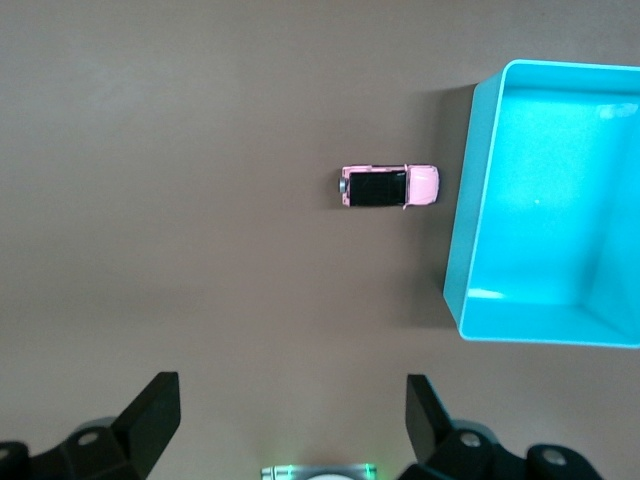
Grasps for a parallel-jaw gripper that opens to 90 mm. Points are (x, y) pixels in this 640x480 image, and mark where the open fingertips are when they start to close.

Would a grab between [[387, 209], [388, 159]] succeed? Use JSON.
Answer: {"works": true}

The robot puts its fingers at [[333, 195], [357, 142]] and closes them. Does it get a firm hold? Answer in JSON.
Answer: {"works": false, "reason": "off_balance"}

